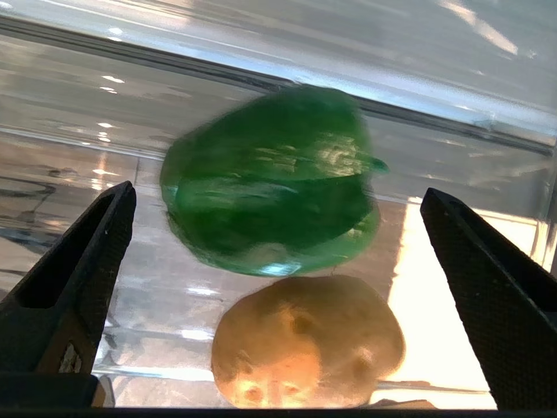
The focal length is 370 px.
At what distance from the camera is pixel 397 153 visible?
30.2 centimetres

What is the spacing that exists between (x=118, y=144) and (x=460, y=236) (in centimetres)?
21.8

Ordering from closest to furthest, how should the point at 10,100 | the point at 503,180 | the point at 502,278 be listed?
the point at 502,278, the point at 10,100, the point at 503,180

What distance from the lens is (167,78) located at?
250 millimetres

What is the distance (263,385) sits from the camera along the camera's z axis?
144mm

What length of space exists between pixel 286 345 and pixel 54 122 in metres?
0.205

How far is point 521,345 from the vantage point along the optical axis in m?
0.084

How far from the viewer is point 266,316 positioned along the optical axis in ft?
0.498

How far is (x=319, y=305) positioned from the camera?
0.154 metres

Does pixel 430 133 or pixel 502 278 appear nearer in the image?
pixel 502 278

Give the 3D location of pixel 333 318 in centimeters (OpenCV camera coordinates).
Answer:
(2.1, 4.4, 15.2)

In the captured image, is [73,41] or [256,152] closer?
[256,152]

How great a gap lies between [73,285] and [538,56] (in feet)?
1.003

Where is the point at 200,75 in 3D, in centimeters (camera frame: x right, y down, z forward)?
(-5.4, -9.2, 25.5)

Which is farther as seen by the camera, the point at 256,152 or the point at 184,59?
the point at 184,59

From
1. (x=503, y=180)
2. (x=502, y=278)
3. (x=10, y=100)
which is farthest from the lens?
(x=503, y=180)

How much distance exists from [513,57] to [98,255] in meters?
0.286

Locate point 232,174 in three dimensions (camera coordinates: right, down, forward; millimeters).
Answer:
(-15, -11, 121)

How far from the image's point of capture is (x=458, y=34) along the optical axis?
0.248 meters

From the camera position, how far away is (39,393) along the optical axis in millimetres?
53

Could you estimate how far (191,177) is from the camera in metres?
0.122

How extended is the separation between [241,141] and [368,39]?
0.155m
